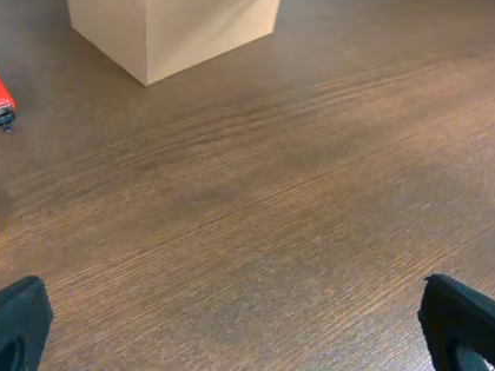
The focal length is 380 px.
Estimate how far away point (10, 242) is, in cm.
23.8
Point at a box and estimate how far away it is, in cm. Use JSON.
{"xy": [172, 4], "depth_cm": 33.7}
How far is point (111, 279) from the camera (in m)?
0.23
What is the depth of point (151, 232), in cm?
25.8
